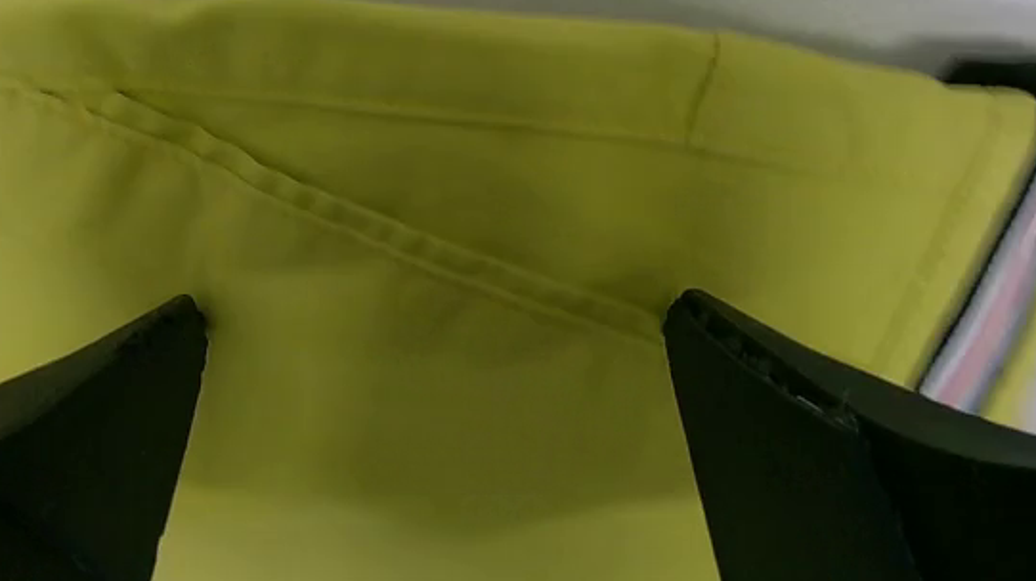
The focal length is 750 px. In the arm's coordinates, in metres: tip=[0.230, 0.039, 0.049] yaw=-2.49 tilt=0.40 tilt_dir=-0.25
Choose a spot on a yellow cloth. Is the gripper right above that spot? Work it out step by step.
Yellow cloth: at (436, 220)
Spot straight below the gripper: (432, 302)
Gap right in the image ≈ -0.001 m
Gap up in the image ≈ 0.015 m
Image right, in the arm's axes = (cos(yaw), sin(yaw)) = (cos(-2.49), sin(-2.49)) = (-0.795, -0.606)
Image up, in the arm's axes = (-sin(yaw), cos(yaw)) = (0.606, -0.795)
Move = gap right * image right + gap up * image up = -0.001 * (-0.795, -0.606) + 0.015 * (0.606, -0.795) = (0.010, -0.011) m
New position = tip + move = (0.230, 0.039) + (0.010, -0.011) = (0.240, 0.028) m
Length of the move = sqrt(0.010^2 + (-0.011)^2) = 0.015 m
Lined up (within 0.02 m)? 0.015 < 0.02, so yes
